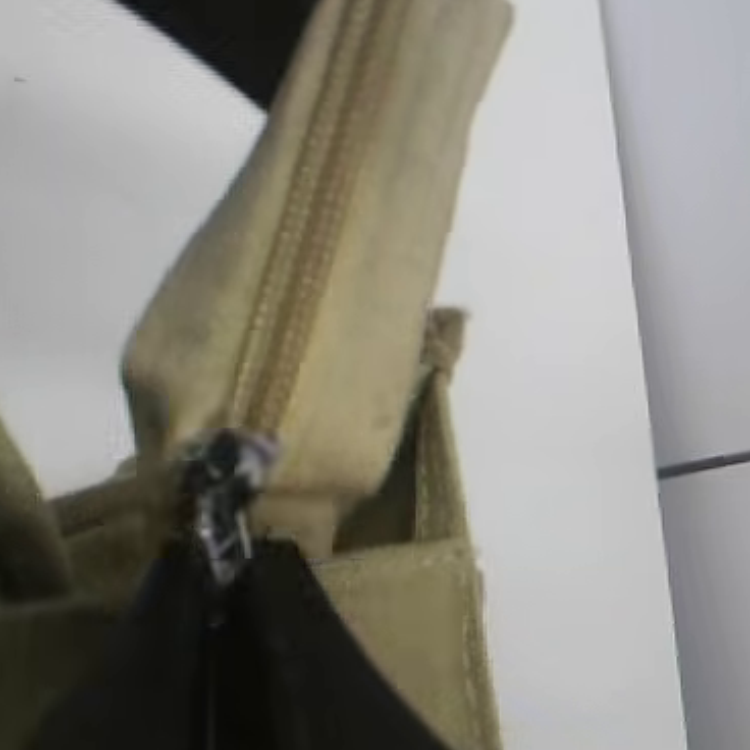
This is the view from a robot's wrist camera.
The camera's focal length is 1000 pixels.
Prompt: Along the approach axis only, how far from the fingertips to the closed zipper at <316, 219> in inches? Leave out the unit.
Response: 0.4

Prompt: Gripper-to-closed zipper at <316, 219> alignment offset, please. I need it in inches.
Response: 0.4 right; 1.9 up

